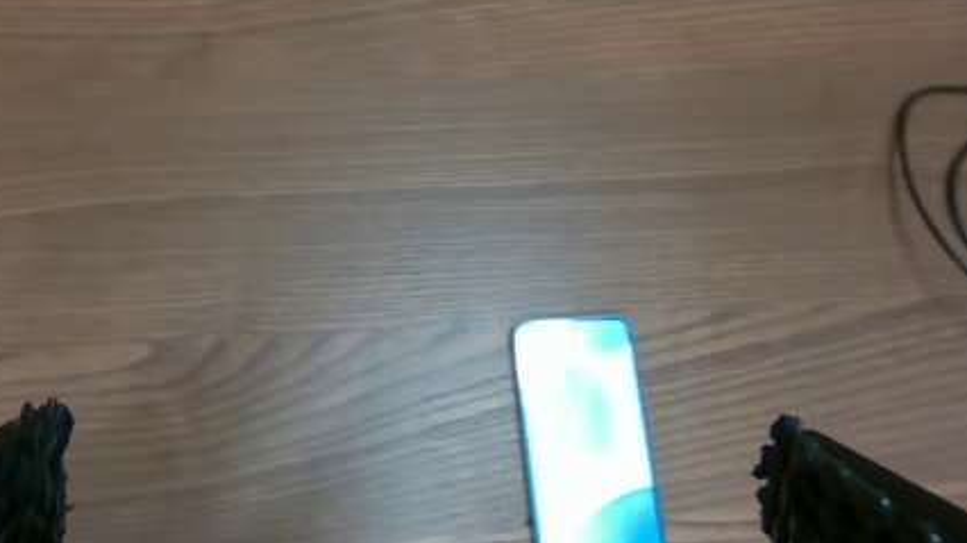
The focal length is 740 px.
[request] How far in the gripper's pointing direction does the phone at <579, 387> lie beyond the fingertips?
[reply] about 27.9 cm
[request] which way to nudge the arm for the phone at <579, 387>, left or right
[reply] right
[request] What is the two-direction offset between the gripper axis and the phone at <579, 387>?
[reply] 9.5 cm right; 22.6 cm down
